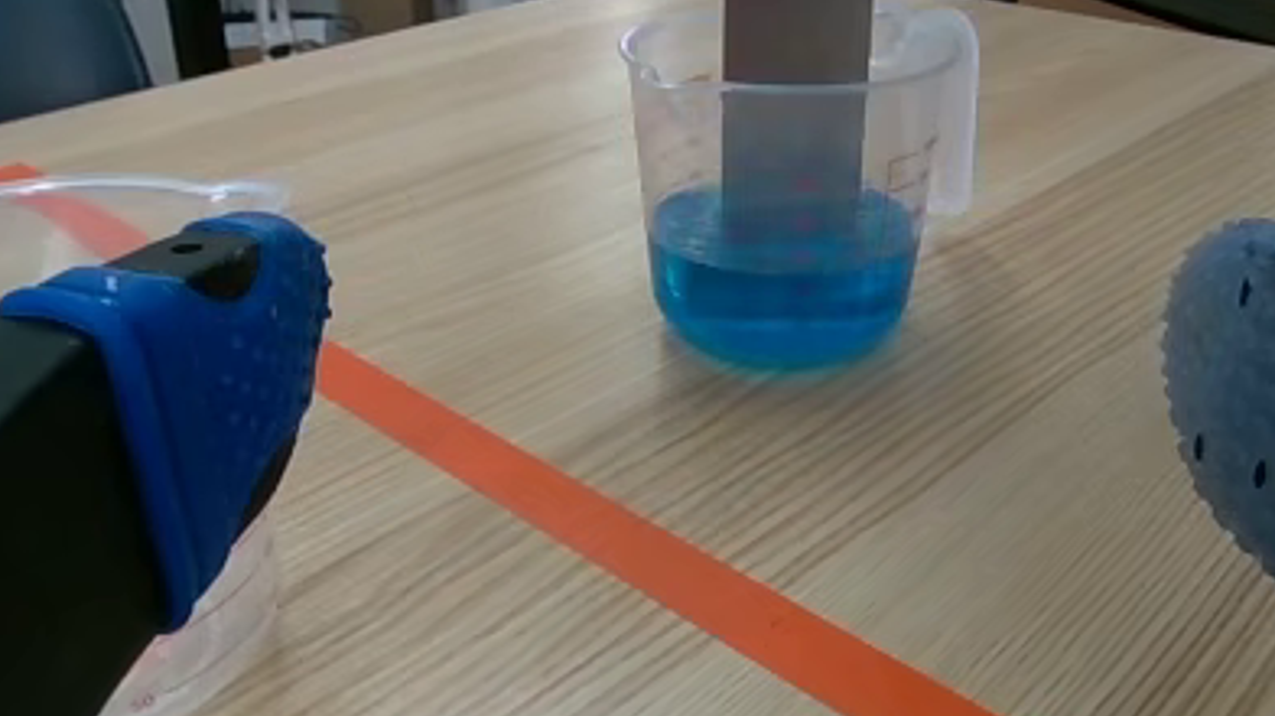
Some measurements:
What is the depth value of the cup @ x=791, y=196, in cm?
approx. 33.3 cm
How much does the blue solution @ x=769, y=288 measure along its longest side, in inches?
approx. 2.9 in
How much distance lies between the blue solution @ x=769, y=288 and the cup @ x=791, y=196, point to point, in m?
approx. 0.029 m
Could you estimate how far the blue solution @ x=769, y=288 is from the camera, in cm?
approx. 34.9 cm
